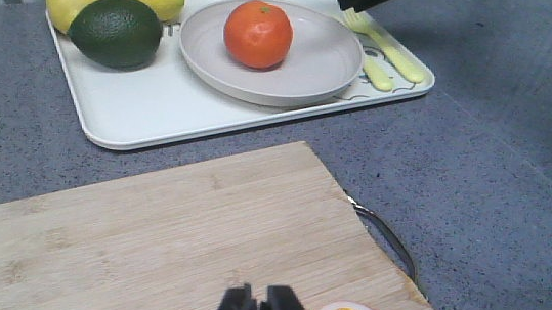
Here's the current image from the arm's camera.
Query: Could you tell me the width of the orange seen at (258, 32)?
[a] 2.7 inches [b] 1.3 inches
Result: [a]
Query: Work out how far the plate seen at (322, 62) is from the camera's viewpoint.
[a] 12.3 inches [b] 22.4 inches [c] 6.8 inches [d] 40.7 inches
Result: [b]
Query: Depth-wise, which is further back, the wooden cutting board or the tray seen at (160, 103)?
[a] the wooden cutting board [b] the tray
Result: [b]
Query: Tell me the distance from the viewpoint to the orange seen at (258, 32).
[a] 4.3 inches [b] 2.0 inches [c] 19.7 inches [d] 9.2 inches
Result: [c]
